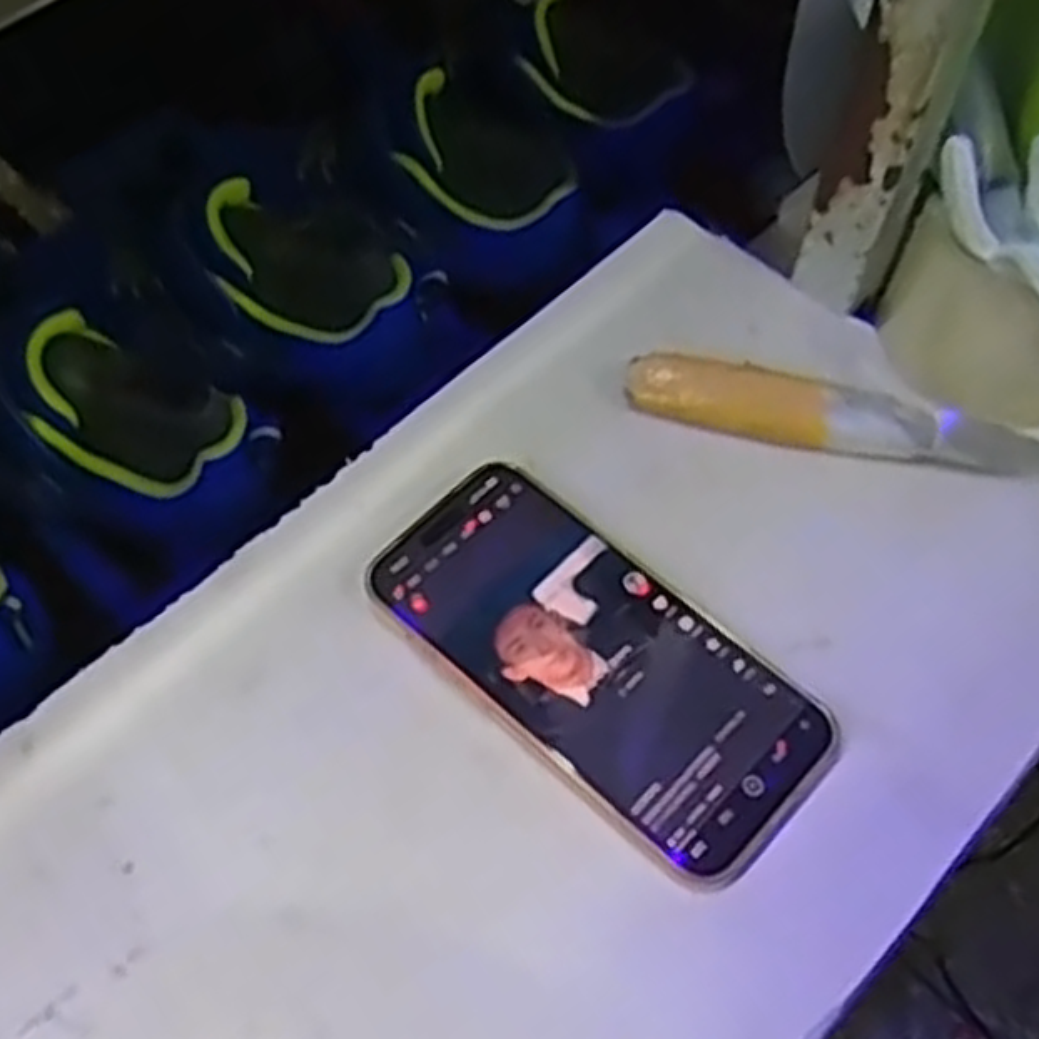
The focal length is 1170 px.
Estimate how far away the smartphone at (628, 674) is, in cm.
41.6
